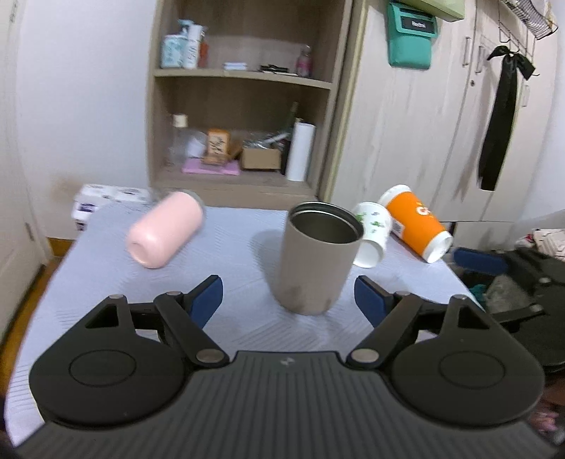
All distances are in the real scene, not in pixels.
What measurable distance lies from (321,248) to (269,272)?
4.63 inches

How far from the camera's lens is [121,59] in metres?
0.72

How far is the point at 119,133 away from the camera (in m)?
0.87

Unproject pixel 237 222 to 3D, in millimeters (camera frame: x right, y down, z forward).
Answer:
(-74, 8, 399)

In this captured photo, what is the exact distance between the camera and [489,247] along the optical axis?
104.3 centimetres

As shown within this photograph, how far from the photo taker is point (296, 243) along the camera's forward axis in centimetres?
22.9

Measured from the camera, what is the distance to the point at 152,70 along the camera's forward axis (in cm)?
50.8

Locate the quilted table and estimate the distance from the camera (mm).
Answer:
[106, 282], 242 mm

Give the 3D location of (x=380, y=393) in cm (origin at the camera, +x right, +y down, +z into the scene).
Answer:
(2.1, 3.8, 4.5)

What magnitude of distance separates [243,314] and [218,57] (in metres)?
0.82

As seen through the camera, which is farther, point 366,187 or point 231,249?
point 366,187

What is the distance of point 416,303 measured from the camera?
0.09 meters

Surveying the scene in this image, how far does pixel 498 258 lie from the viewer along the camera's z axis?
159 millimetres

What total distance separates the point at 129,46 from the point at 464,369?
1.13 metres

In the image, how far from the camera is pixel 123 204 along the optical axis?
15.19 inches

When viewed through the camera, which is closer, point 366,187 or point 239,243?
point 239,243

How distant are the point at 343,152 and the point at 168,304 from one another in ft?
2.03

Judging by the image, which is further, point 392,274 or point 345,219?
point 392,274
